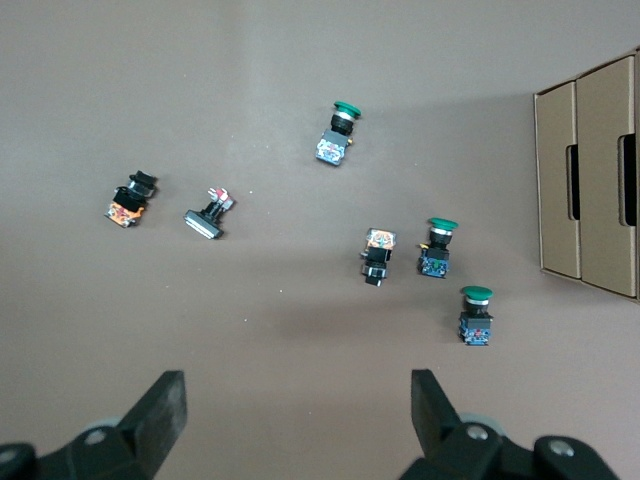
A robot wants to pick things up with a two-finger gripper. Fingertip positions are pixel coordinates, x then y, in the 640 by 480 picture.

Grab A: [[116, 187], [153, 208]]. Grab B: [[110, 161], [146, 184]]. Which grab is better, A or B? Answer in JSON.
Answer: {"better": "A", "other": "finger_hits_object"}

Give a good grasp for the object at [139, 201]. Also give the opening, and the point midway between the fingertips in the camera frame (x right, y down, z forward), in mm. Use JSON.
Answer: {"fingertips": [[130, 230], [139, 167]], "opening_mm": 89, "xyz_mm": [-259, -59, 532]}

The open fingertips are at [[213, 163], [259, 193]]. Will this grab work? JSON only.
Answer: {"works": false, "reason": "misses"}

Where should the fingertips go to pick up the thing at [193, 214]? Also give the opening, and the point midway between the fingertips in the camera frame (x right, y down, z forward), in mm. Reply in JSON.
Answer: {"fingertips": [[191, 198], [235, 228]], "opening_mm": 73, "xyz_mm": [-151, -39, 534]}

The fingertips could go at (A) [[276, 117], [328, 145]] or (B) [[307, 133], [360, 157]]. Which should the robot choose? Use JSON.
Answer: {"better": "B", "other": "finger_hits_object"}

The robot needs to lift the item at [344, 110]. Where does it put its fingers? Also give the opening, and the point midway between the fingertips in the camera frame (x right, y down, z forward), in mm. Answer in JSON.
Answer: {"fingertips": [[318, 127], [358, 143]], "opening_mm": 58, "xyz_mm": [22, -142, 521]}

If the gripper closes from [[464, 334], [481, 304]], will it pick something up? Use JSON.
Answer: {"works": false, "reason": "too_narrow"}

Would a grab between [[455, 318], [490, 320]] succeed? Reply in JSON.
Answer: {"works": true}

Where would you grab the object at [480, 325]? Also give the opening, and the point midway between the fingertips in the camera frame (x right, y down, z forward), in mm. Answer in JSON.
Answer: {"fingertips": [[453, 313], [493, 314]], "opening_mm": 58, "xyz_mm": [214, 102, 547]}

